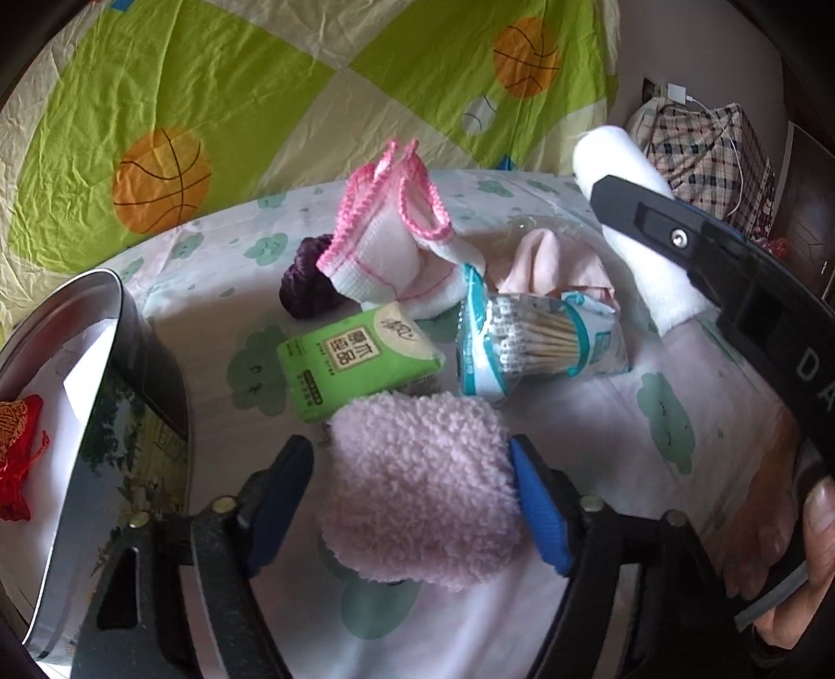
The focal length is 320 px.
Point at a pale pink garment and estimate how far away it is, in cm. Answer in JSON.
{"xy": [549, 265], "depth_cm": 16.9}
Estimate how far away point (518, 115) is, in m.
0.385
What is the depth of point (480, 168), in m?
0.446
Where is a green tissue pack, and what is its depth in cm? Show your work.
Location: (364, 354)
Edges: (289, 386), (425, 335)
Size in the image = sqrt((425 - 289)^2 + (386 - 335)^2) = 145 px
True size ≈ 6.5 cm
Distance from the camera = focal length * true size / size in the image = 320 * 6.5 / 145 = 14.3 cm
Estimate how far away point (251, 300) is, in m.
0.215
